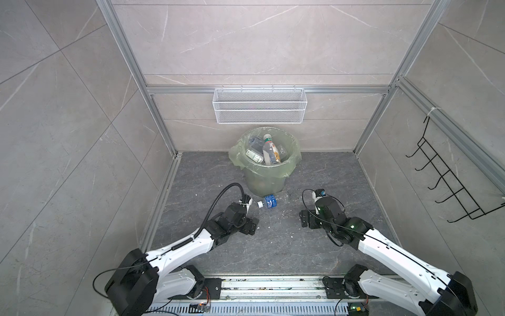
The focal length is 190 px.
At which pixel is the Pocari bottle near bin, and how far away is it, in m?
(270, 201), 0.938 m
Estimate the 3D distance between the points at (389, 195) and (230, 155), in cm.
84.0
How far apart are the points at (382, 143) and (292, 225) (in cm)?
66.6
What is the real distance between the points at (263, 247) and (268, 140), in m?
0.493
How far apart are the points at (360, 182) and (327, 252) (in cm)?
47.0
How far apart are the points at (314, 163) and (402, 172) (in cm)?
43.3
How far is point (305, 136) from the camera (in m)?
1.179
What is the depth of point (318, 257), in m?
0.832
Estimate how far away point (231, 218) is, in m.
0.635
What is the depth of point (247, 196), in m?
0.748
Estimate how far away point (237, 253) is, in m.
0.844
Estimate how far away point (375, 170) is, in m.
1.102
